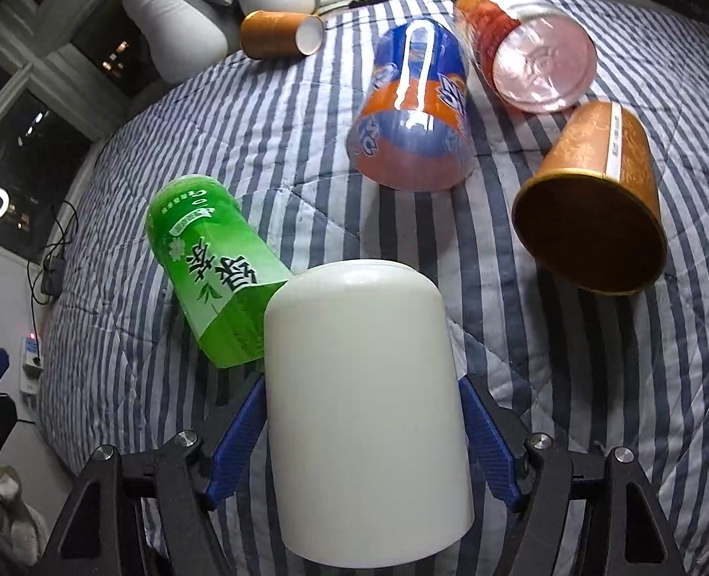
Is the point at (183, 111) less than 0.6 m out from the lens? yes
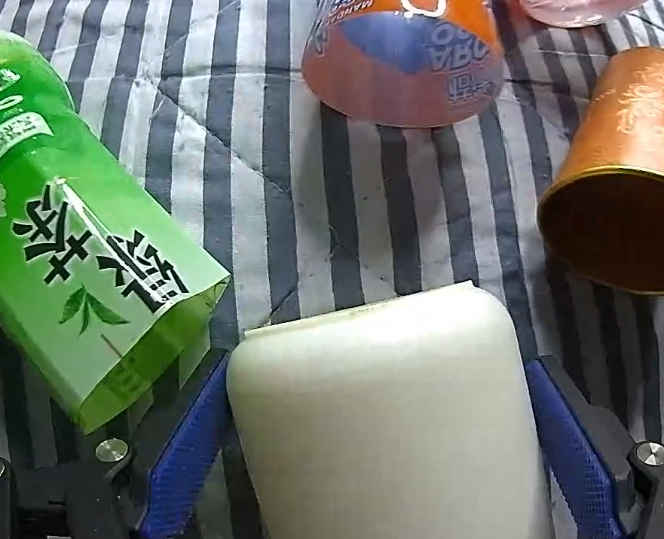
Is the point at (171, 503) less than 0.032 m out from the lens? no
